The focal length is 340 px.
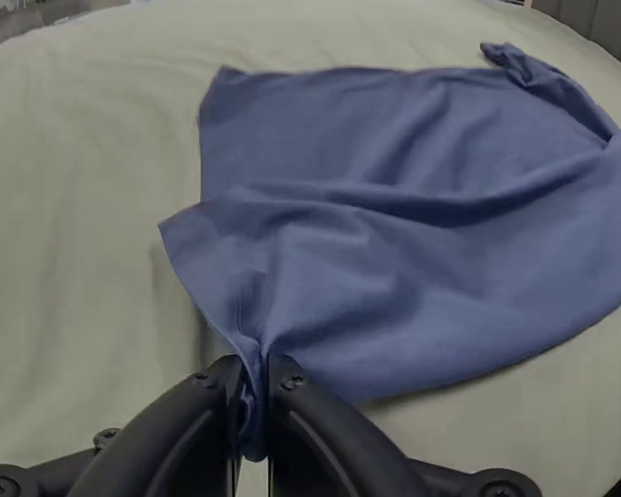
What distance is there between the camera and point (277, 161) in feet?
0.848

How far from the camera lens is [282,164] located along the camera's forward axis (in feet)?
0.837

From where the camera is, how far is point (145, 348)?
0.163 meters

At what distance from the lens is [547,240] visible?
226 mm

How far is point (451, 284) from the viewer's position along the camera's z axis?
19.7 centimetres

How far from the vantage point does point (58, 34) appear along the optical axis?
0.548m

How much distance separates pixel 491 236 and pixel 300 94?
0.226 m

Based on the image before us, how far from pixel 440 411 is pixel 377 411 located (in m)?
0.035

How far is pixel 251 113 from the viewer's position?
30.0 cm

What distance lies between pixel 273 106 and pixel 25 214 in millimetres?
248

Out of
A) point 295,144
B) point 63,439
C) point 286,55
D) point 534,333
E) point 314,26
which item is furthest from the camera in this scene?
point 314,26

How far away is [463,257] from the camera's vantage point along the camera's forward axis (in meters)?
0.212

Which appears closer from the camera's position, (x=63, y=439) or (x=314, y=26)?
(x=63, y=439)

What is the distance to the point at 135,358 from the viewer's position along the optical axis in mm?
159

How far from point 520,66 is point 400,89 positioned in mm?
256

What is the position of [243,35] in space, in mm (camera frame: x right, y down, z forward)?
(-96, -333, 453)

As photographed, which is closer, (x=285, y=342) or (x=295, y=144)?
(x=285, y=342)

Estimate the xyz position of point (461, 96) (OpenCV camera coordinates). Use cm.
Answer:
(18.1, -16.9, 34.6)

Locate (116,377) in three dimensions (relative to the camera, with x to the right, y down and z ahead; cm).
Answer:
(-9.8, 7.1, 15.1)

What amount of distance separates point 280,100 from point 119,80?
0.230m

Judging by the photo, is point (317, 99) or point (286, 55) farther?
point (286, 55)

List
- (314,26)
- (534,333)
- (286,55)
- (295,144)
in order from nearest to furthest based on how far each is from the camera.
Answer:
(534,333) < (295,144) < (286,55) < (314,26)

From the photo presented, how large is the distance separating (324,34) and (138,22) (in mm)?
416
